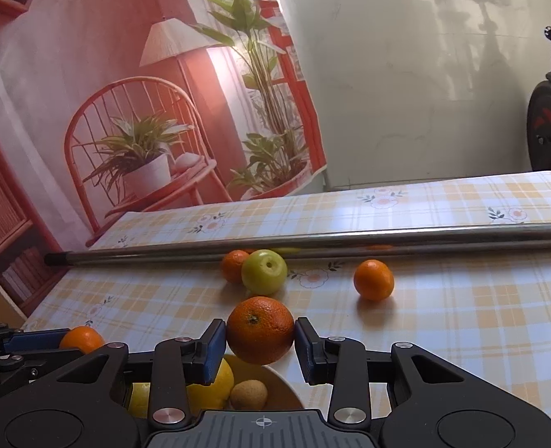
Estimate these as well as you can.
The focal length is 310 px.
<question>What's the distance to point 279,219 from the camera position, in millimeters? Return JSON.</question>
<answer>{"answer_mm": 452}</answer>
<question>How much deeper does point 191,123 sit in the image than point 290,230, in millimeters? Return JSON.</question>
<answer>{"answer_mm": 443}</answer>
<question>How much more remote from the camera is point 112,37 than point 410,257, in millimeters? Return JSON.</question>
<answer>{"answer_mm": 327}</answer>
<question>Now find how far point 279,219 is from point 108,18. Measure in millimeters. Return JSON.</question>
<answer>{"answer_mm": 733}</answer>
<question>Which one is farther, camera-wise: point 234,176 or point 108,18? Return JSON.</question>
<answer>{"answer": "point 234,176"}</answer>
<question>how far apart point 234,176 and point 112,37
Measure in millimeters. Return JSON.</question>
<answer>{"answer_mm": 597}</answer>
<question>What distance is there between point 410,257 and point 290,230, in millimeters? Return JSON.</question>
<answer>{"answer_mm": 168}</answer>
